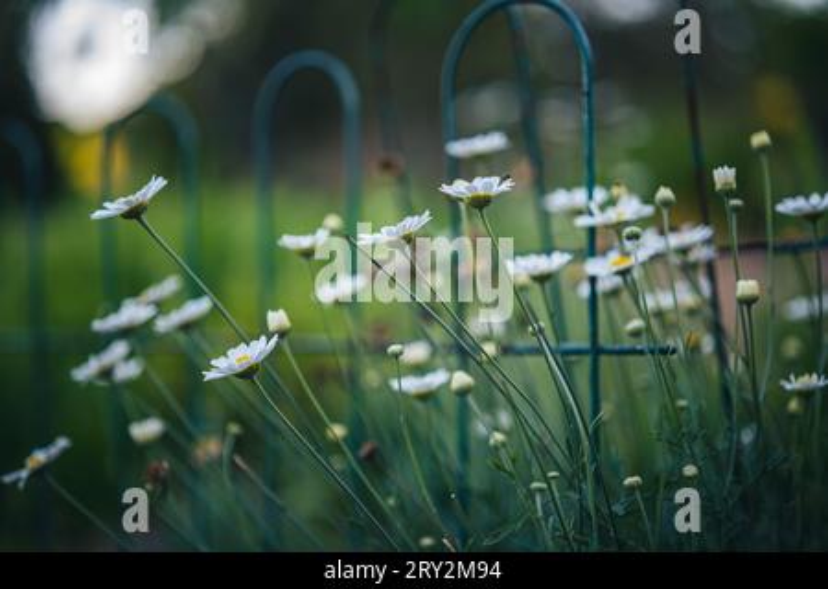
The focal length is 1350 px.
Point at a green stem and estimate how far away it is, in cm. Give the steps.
Pixel: (324, 464)
Edges: (253, 380), (398, 549)
Span in pixels = √((398 - 253)² + (549 - 380)²) = 223 px
True span ≈ 10.4 cm
Distance = focal length × true span / span in pixels = 1350 × 10.4 / 223 = 63.0 cm
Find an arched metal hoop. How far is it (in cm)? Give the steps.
Pixel: (269, 150)
Edges: (264, 308), (322, 52)
Span in pixels = √((322 - 264)² + (308 - 52)²) = 262 px
True span ≈ 20.2 cm
Distance = focal length × true span / span in pixels = 1350 × 20.2 / 262 = 104.1 cm
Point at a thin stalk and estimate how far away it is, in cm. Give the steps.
Pixel: (770, 271)
Edges: (764, 396), (766, 151)
Span in pixels = √((766 - 764)² + (396 - 151)²) = 245 px
True span ≈ 12.6 cm
Distance = focal length × true span / span in pixels = 1350 × 12.6 / 245 = 69.4 cm
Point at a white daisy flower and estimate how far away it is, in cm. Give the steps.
Pixel: (615, 212)
Edges: (575, 221), (654, 207)
Span in pixels = √((654 - 575)² + (221 - 207)²) = 80 px
True span ≈ 4.3 cm
Distance = focal length × true span / span in pixels = 1350 × 4.3 / 80 = 72.6 cm
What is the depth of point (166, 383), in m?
1.412
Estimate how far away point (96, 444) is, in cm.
131.9
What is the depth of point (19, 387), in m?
1.420
